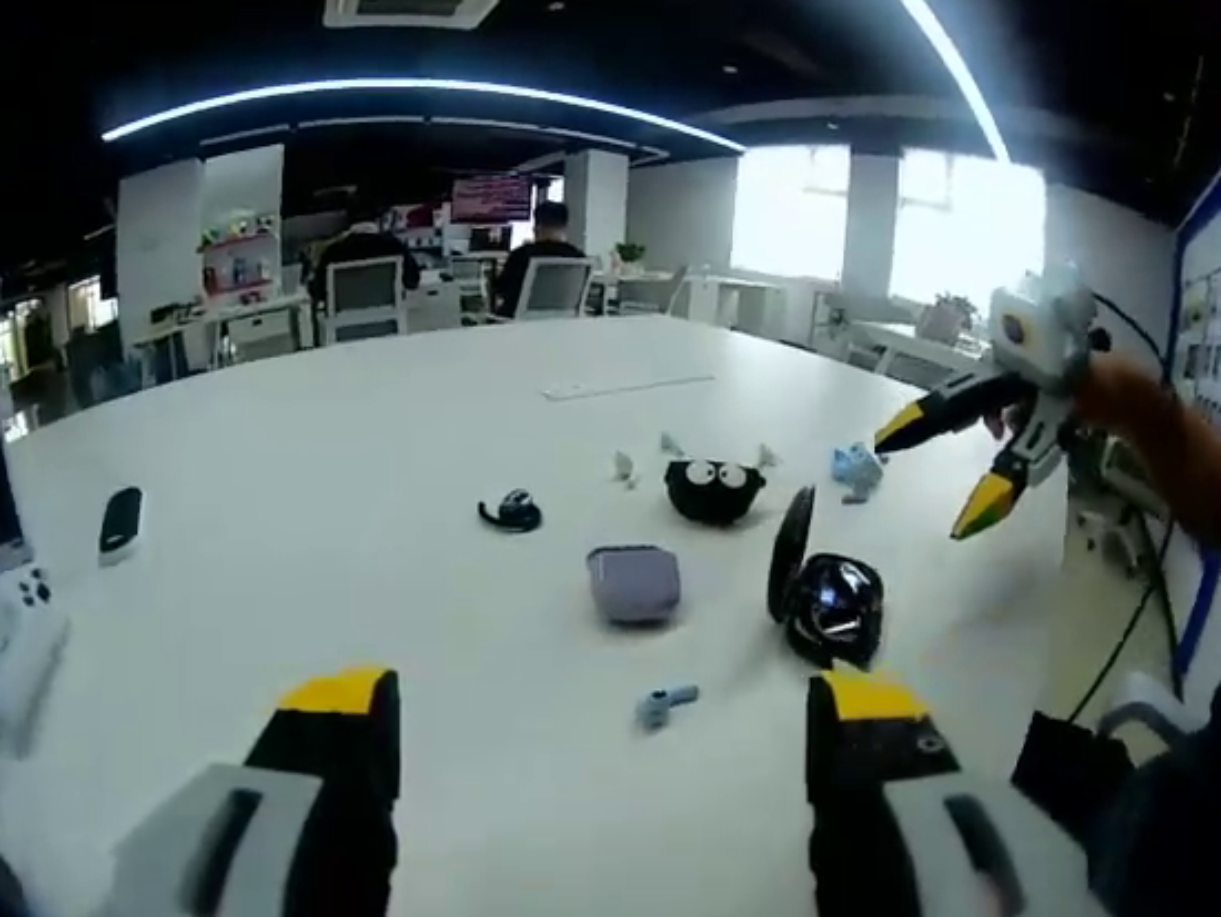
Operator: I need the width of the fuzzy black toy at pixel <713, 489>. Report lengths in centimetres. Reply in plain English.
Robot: The real width of the fuzzy black toy at pixel <713, 489> is roughly 4.4 cm.
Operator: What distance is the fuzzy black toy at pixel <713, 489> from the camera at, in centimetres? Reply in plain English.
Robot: From the viewpoint of this photo, the fuzzy black toy at pixel <713, 489> is 32.8 cm away.
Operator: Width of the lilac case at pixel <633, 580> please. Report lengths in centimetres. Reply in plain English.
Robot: Side to side, the width of the lilac case at pixel <633, 580> is about 4.7 cm.
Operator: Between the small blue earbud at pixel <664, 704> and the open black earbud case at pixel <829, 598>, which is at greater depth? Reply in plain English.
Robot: Looking at the small blue earbud at pixel <664, 704> and the open black earbud case at pixel <829, 598>, the one further back is the open black earbud case.
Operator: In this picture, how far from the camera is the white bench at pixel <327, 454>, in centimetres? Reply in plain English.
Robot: The white bench at pixel <327, 454> is at a depth of 41.0 cm.
